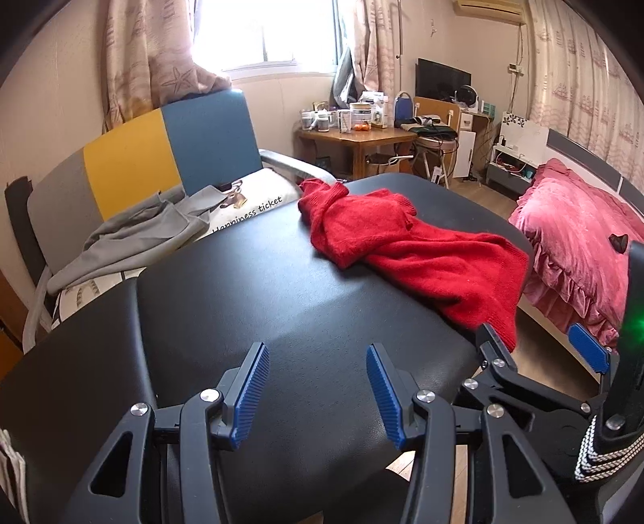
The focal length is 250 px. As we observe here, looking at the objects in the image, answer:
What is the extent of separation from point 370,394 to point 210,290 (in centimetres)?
32.8

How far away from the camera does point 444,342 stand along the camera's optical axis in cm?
32.3

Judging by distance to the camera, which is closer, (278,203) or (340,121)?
(278,203)

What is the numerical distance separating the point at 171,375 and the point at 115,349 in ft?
0.523

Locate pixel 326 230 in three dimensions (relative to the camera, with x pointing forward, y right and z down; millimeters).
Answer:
(468, 20, -97)

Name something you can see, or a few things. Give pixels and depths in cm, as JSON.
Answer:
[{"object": "red knit sweater", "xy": [406, 245], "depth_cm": 41.7}, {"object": "chair", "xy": [168, 152], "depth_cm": 78.0}, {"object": "black padded table", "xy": [261, 298], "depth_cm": 41.2}]

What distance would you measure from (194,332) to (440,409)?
1.268 feet

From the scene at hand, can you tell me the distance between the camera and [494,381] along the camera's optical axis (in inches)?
3.62

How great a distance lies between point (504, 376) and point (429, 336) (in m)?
0.260

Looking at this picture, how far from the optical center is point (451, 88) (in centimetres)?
150.4

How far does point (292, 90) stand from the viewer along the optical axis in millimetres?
1144

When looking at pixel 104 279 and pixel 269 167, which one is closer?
pixel 104 279

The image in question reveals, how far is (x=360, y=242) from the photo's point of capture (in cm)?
42.3

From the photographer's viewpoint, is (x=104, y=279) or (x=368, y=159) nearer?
(x=104, y=279)

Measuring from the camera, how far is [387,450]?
0.231 meters

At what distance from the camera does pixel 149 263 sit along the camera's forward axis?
0.683m

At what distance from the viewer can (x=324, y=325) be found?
36.5 cm

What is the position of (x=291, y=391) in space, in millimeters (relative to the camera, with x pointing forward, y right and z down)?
(295, -31, 139)
